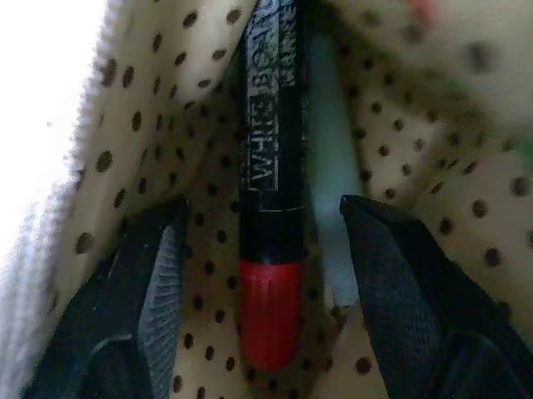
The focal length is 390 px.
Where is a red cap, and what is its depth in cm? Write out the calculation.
Position in the image: (270, 287)
Endpoints: (271, 265), (271, 370)
Size in pixels = 370 - 265 = 105 px
True size ≈ 3.0 cm
Depth = focal length · true size / size in pixels = 390 · 3.0 / 105 = 11.1 cm
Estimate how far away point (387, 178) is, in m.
0.127
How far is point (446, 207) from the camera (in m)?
0.105
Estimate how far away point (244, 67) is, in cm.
10.9
